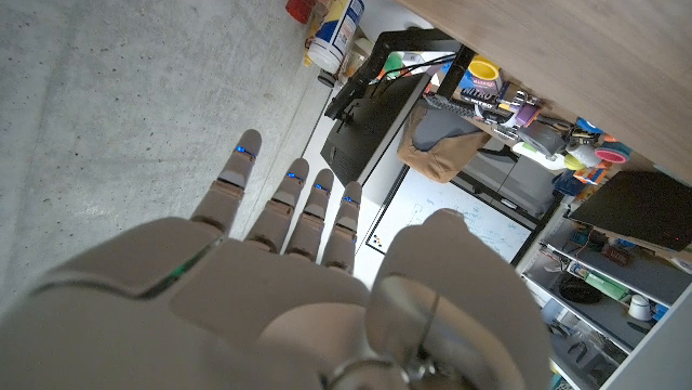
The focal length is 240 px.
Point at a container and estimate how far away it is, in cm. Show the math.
Position in the image: (328, 50)
Edges: (321, 24), (351, 39)
Size in pixels = √((351 − 321)² + (39 − 24)²) = 34 px
Real size ≈ 9.8 cm
Distance from the camera = focal length × real size / size in pixels = 240 × 9.8 / 34 = 69.2 cm
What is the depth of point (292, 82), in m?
1.190
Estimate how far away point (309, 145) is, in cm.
230.8
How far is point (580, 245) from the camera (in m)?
1.988
